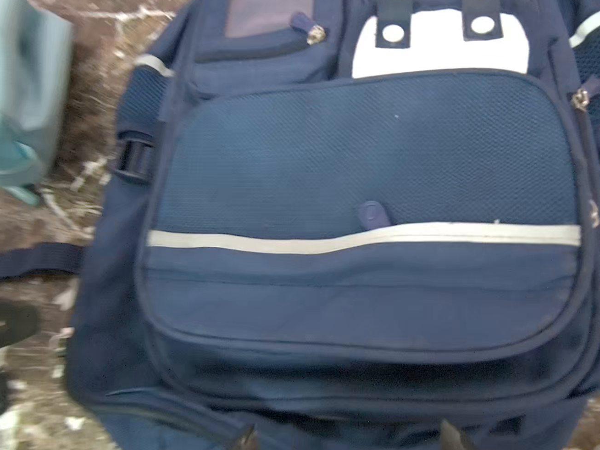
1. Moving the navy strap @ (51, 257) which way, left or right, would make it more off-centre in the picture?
left
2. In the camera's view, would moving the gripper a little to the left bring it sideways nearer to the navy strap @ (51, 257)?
yes
